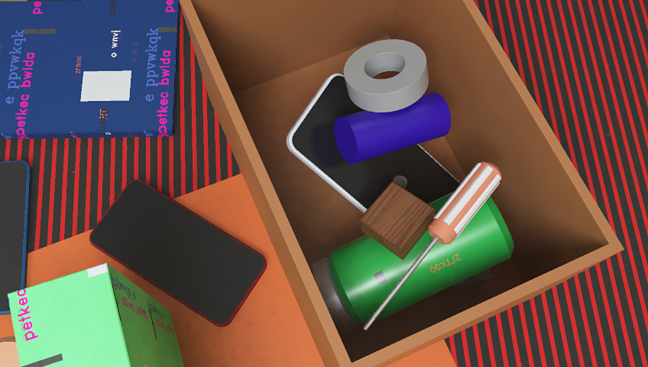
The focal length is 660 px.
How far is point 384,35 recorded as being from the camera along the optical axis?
669 millimetres

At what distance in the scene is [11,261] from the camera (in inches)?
22.82

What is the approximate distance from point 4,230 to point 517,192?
447 mm

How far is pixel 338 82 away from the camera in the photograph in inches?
20.63

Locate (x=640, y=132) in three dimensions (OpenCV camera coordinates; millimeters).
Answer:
(311, -50, 645)

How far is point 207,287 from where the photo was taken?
0.576 metres

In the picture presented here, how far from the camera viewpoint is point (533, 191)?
0.502 m

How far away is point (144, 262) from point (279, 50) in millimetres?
227

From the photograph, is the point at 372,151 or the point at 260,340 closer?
the point at 372,151

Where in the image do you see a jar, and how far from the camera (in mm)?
[380, 269], 488 mm

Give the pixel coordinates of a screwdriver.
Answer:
(453, 217)

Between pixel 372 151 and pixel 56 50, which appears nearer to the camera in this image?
pixel 372 151

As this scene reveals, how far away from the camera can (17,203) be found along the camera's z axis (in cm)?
59.7

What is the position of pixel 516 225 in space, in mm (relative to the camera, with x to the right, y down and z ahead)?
(163, 36, 556)

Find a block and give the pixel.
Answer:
(397,219)

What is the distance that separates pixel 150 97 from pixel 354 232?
234 millimetres

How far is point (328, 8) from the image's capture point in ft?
1.899

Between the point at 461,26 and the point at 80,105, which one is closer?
the point at 461,26

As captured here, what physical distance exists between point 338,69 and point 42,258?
0.330 metres

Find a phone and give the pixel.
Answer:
(179, 252)

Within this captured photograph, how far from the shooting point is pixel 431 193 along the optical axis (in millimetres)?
557
